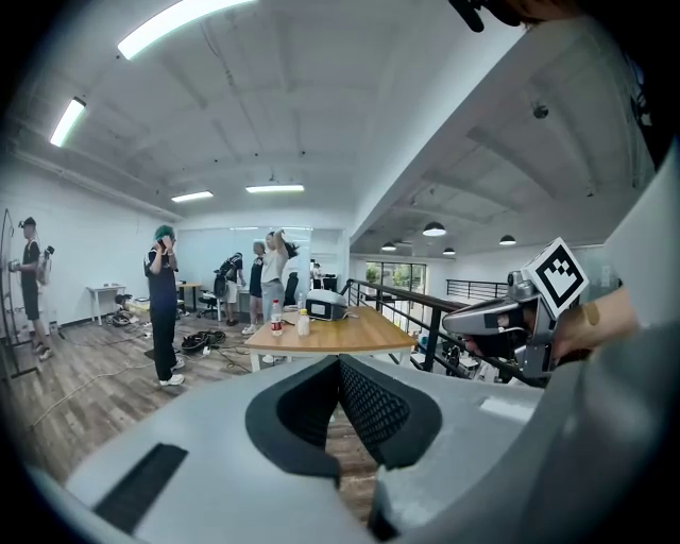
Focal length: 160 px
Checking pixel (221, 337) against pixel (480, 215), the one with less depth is pixel (221, 337).
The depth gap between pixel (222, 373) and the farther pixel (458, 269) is 534 centimeters.
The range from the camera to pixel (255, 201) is 400 centimeters.
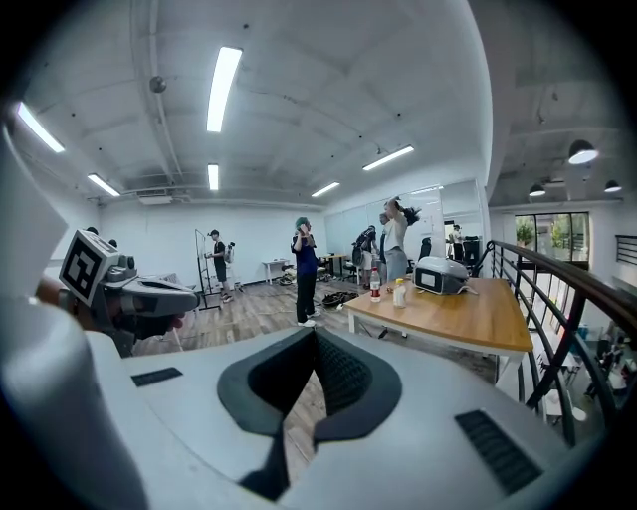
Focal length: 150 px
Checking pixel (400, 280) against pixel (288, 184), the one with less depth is pixel (400, 280).
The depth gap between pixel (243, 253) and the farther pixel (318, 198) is 144 centimeters.
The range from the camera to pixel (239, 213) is 468 centimeters.
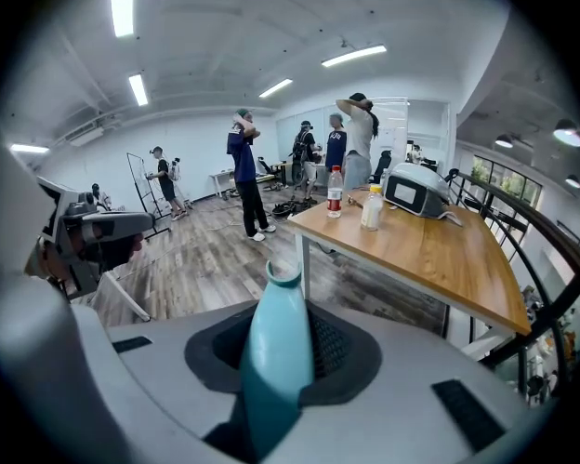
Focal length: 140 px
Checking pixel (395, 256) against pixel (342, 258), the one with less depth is pixel (395, 256).
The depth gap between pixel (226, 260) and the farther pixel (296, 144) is 83 centimeters.
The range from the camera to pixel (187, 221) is 278 centimeters.
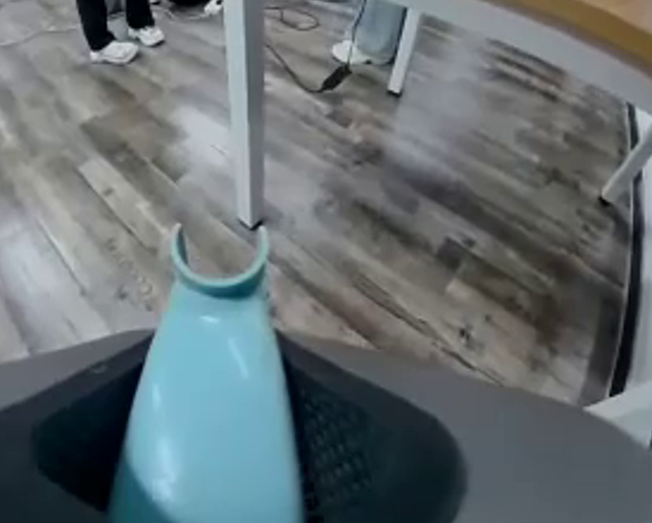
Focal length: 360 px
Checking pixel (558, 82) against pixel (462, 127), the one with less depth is pixel (462, 127).
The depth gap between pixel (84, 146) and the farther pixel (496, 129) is 38 centimeters.
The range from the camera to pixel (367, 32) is 146 centimeters.
